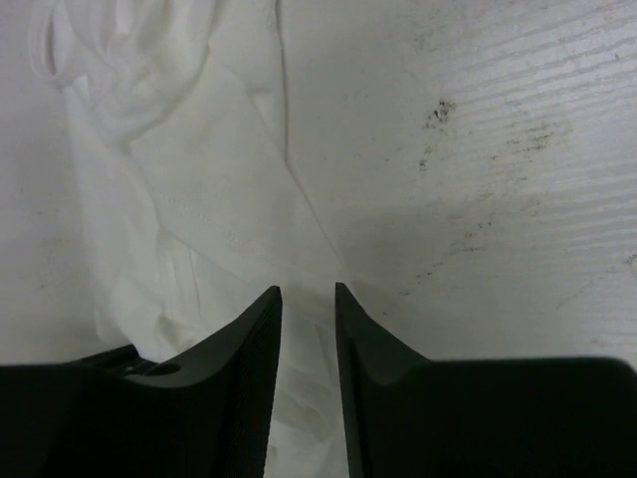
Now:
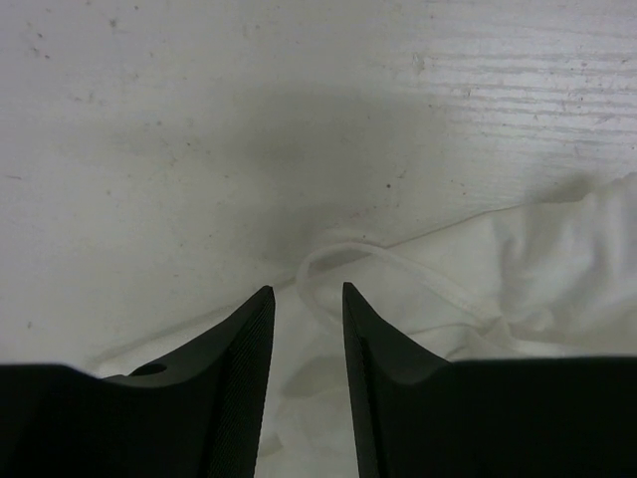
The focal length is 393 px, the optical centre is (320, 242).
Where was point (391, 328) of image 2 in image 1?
on the gripper
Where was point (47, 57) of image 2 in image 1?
out of view
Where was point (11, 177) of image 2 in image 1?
out of view
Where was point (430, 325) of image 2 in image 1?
out of view
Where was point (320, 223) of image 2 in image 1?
out of view
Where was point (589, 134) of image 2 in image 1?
out of view
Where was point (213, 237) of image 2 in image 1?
out of view
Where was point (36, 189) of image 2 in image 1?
out of view
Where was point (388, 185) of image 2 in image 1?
out of view
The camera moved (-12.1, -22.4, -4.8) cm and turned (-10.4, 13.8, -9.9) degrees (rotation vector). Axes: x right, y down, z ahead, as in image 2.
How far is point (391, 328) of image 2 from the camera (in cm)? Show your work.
In image 1: it moves with the camera, so can't triangulate
Depth: about 10.0 cm
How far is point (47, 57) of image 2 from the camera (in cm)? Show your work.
In image 1: out of view, so can't triangulate
Depth: about 17.4 cm
